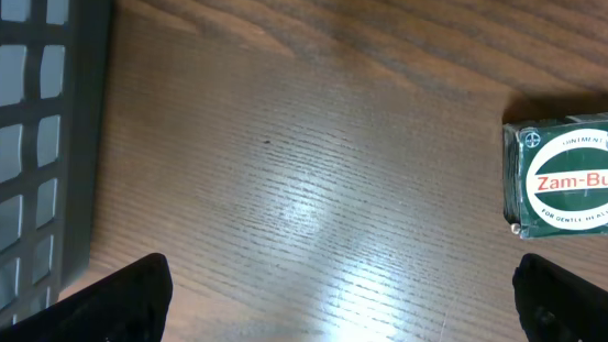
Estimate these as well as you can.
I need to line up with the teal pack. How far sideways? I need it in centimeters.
Right by 12.2 cm.
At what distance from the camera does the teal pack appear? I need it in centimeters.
18.3 cm.
